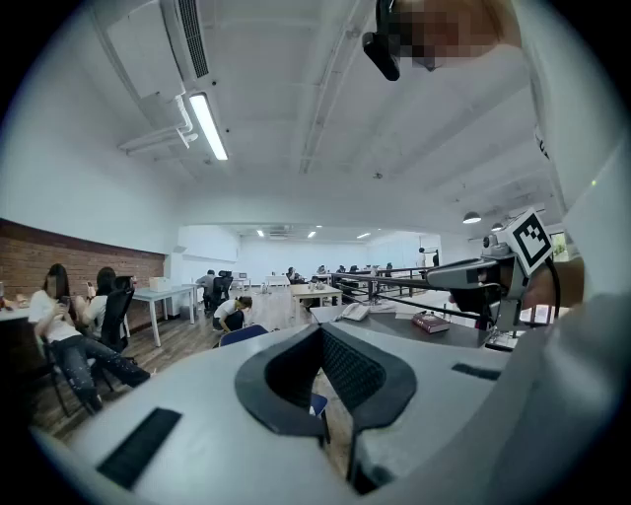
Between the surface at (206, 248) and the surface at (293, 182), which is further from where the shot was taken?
It would be the surface at (206, 248).
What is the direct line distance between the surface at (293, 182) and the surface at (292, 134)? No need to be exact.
Straight line: 1.2 meters.
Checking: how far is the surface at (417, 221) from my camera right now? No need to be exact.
Estimated at 4.3 meters.
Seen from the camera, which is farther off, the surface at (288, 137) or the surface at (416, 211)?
the surface at (416, 211)
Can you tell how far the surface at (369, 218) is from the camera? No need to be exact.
It's about 3.8 meters away.
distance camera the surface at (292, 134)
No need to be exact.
The depth is 2.3 meters.
